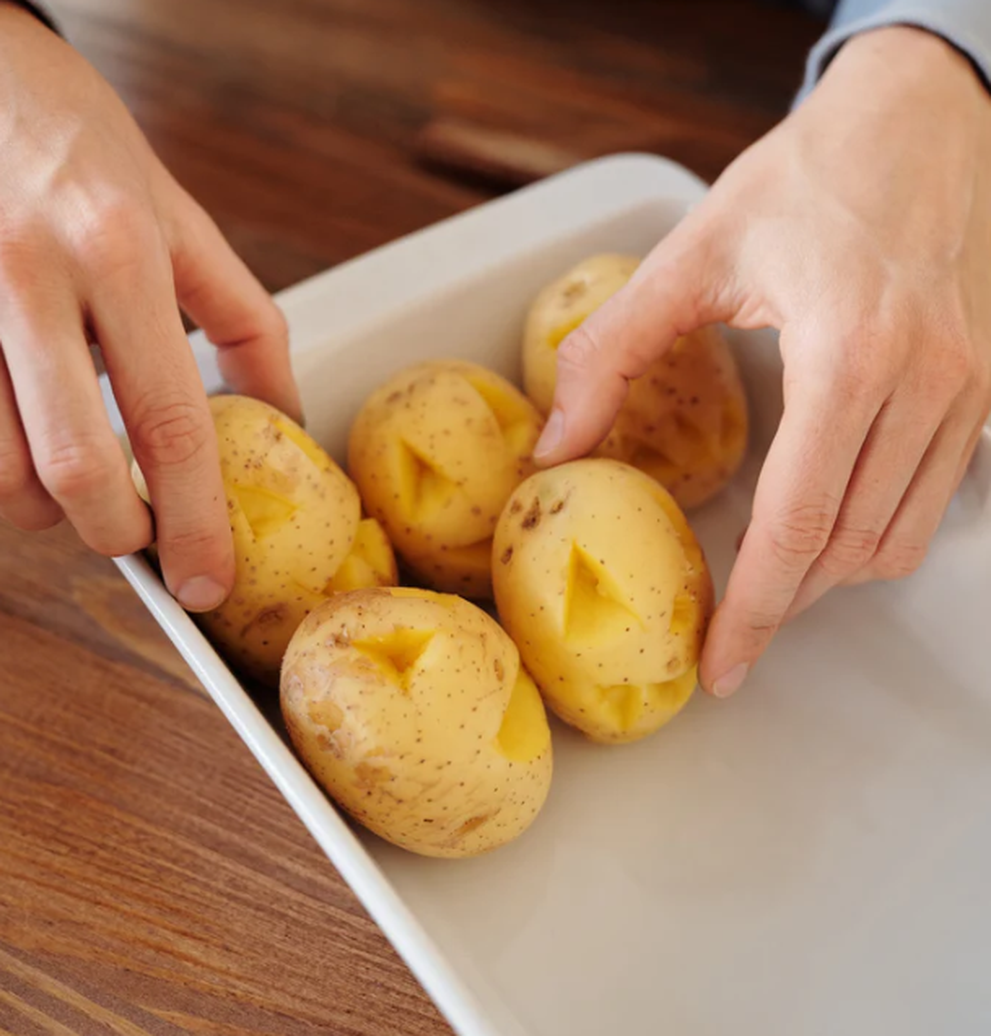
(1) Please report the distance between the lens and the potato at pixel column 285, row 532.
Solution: 38.3 cm
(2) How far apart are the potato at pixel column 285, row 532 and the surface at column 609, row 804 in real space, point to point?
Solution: 10.1 cm
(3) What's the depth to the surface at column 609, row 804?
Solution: 40.3 cm
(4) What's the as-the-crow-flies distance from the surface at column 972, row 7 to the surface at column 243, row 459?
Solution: 21.7 cm
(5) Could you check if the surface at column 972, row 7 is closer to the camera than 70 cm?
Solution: Yep
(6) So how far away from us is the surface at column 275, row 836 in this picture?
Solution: 38.7 cm
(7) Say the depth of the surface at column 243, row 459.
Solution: 38.1 cm
